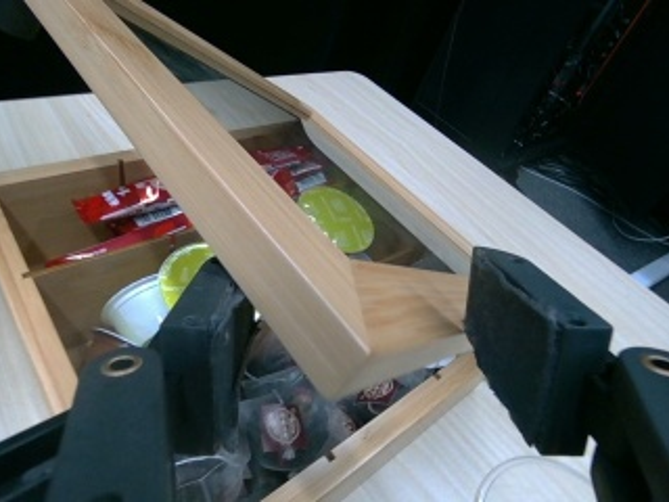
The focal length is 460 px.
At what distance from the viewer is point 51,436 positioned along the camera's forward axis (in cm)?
5.9

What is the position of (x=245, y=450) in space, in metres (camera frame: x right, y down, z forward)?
(-0.038, 0.084, 0.190)

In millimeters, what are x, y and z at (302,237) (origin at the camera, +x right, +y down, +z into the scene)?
(-7, -3, 92)

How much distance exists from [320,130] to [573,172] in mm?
2117

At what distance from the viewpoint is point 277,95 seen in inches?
12.94

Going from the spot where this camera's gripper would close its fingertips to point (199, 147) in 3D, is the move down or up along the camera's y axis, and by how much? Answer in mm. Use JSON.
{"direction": "up", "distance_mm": 28}

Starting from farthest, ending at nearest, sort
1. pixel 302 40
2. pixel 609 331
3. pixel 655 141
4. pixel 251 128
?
1. pixel 655 141
2. pixel 302 40
3. pixel 251 128
4. pixel 609 331

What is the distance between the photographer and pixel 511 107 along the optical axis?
1623 mm

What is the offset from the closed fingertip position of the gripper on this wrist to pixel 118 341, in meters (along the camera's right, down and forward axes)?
(-0.106, 0.036, 0.094)

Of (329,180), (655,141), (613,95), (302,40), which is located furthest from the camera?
(613,95)

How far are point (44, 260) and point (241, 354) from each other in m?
0.257

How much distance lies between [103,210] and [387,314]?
0.665 feet

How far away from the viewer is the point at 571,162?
2.181 metres

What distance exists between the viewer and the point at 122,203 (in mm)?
242

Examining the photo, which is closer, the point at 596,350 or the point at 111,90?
the point at 596,350

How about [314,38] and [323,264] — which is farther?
[314,38]

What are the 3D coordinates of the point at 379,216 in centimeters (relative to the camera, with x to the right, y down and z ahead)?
(3.0, -2.3, 30.5)

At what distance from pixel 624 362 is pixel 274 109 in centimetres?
29.6

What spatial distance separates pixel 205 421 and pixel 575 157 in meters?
2.503

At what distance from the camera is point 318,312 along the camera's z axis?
0.077 metres

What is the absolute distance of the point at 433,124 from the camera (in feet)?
5.952

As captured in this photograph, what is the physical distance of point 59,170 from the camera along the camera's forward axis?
0.826 ft

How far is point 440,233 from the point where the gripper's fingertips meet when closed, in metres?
0.191

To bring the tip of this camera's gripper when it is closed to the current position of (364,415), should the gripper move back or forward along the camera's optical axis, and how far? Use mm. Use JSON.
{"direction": "forward", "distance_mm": 111}

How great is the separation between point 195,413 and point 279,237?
0.033 m

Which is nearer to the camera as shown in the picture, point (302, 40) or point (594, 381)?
point (594, 381)

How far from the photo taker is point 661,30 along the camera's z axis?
1.630m
